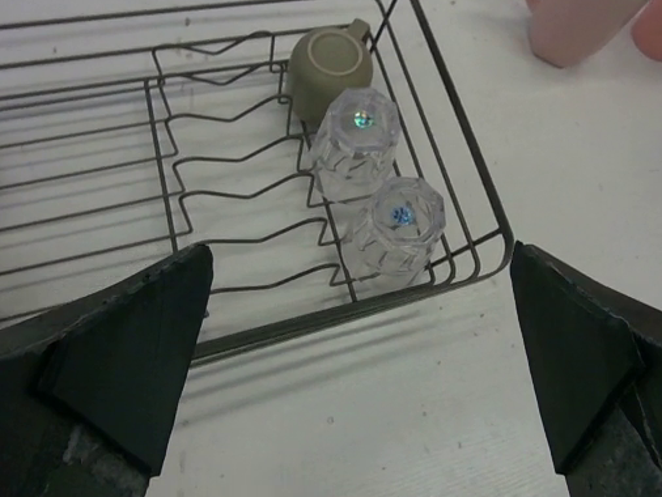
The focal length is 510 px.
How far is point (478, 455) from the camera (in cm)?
34.9
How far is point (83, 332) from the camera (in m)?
0.095
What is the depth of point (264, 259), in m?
0.375
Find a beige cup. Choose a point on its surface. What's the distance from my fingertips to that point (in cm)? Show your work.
Where the fingertips would meet: at (356, 280), depth ≈ 14.8 cm
Beige cup: at (331, 62), depth ≈ 36.1 cm
Forward = object depth − fingertip depth = 36.1 − 14.8 = 21.3 cm
Right of the fingertips ≈ -3.0 cm
Down from the fingertips ≈ -12.0 cm
Straight-line distance = √(forward² + right² + down²) = √(21.3² + (-3.0)² + (-12.0)²) = 24.6 cm
